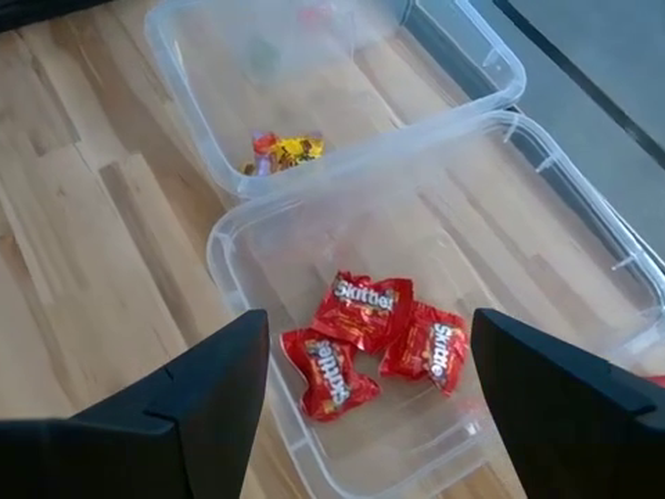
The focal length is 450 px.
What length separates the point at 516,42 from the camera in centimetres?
193.2

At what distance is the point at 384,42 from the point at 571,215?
12.07 inches

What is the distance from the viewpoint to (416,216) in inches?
18.16

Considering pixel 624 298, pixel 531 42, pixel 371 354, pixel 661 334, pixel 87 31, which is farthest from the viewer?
pixel 531 42

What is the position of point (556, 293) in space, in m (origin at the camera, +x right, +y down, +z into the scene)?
(0.220, 0.043, 0.442)

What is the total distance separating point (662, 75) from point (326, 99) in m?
2.089

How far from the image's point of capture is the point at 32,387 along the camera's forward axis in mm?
354

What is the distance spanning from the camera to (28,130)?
0.455 m

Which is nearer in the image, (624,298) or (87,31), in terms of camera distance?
(624,298)

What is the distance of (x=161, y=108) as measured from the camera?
486mm

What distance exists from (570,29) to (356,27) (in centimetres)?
190.1

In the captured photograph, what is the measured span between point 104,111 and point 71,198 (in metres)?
0.110

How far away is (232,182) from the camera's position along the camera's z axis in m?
0.283

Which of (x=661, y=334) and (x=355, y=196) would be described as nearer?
(x=661, y=334)

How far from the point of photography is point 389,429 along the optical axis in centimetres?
37.0

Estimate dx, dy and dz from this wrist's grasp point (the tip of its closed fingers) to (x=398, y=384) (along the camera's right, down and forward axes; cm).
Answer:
(4.6, 9.7, 27.7)

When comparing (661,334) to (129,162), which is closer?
(661,334)

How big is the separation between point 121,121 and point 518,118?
39.0 cm

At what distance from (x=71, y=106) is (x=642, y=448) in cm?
55.4

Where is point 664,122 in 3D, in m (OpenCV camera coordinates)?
(1.337, -0.511, 1.798)

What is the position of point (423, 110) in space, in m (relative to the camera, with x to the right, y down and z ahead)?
(0.106, -0.162, 0.524)

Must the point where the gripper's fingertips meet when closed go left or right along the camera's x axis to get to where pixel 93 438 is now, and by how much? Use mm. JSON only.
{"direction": "left", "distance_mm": 32}

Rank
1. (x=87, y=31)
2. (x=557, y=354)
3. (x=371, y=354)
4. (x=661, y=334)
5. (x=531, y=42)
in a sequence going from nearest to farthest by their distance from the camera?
(x=557, y=354)
(x=661, y=334)
(x=371, y=354)
(x=87, y=31)
(x=531, y=42)

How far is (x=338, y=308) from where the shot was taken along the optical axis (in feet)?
1.290

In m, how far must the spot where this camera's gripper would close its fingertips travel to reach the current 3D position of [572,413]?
0.049

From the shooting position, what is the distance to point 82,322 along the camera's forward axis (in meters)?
0.381

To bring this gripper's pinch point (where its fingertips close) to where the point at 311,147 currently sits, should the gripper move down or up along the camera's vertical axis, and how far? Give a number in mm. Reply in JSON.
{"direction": "up", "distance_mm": 120}
